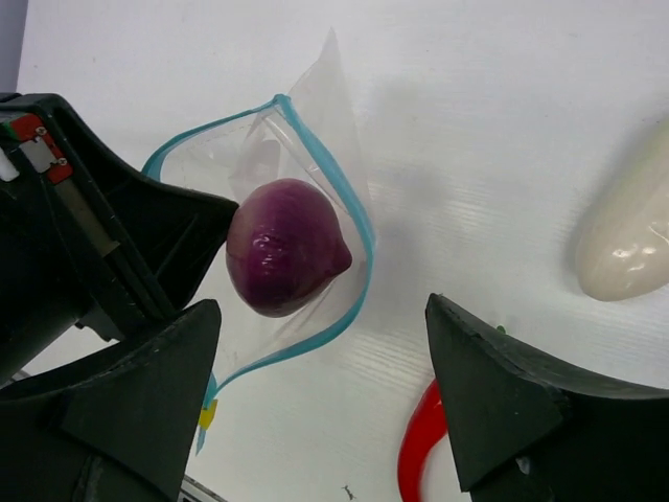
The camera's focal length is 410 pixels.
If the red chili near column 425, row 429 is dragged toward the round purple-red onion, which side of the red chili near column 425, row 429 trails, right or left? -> right
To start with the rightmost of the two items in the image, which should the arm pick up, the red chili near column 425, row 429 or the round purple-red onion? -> the red chili
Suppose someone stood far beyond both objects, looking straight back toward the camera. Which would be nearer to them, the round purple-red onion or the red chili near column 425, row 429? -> the red chili
